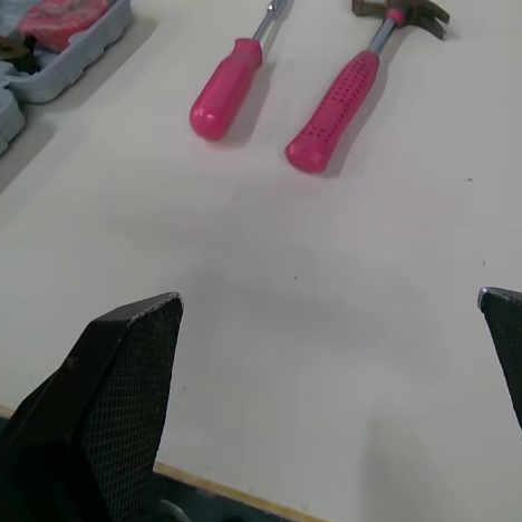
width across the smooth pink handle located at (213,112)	0.9 in
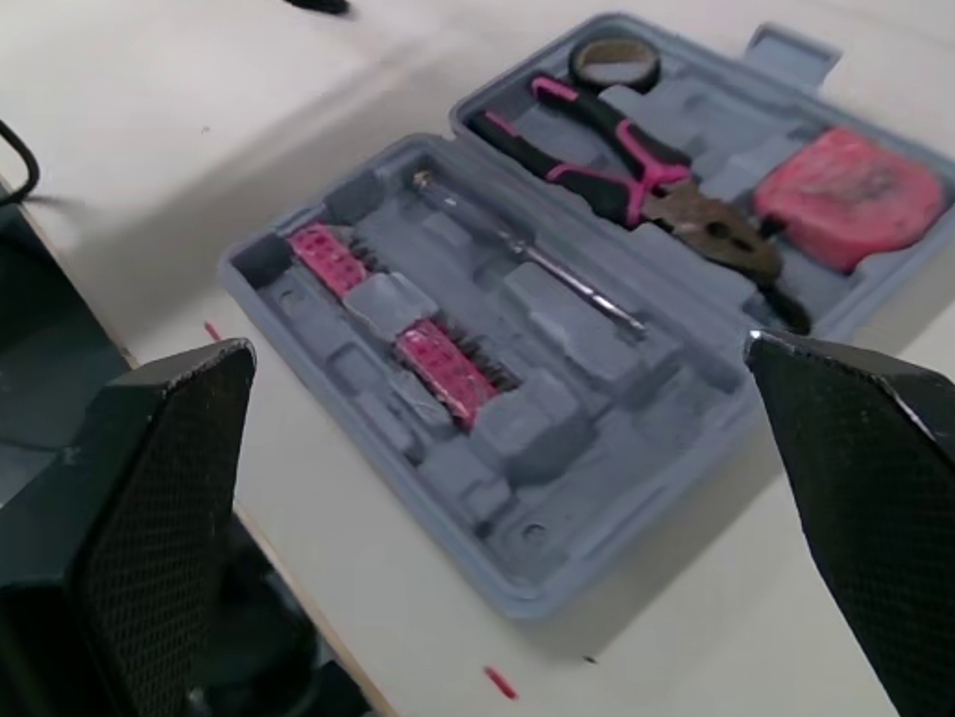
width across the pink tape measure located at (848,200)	2.2 in
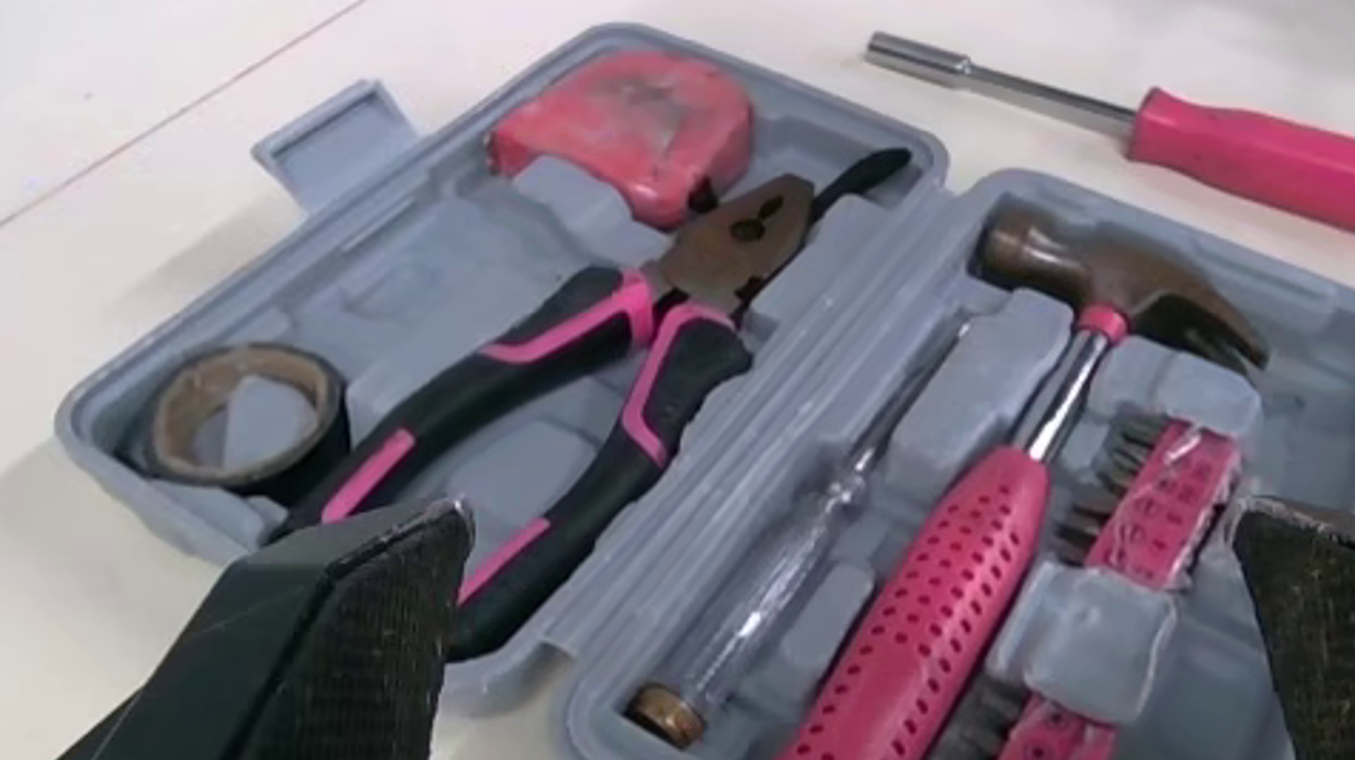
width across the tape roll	1.7 in
